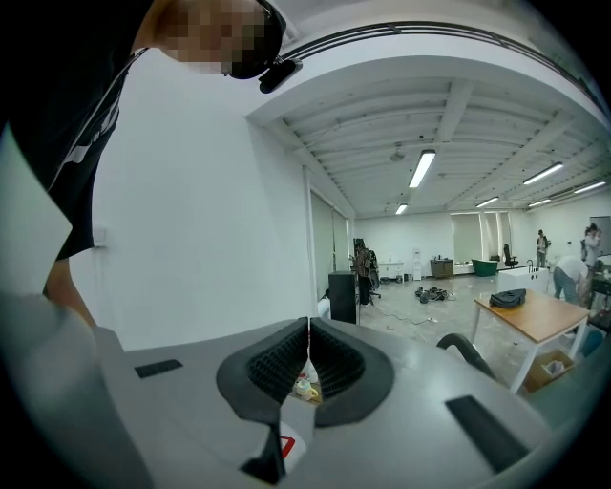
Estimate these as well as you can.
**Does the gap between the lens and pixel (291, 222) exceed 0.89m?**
Yes

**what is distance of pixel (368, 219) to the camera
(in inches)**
217.0in

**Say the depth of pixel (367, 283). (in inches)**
124.8in

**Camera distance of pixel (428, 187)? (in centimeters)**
296.0cm

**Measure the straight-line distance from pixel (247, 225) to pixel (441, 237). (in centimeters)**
649.9cm

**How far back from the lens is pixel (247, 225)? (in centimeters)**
106.7cm

